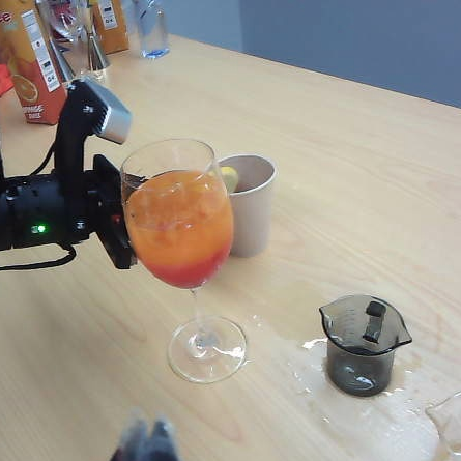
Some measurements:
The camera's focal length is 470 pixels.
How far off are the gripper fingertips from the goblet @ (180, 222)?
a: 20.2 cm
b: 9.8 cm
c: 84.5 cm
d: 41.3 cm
a
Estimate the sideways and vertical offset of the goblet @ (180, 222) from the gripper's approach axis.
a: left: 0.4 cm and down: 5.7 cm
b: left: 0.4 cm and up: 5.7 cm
a
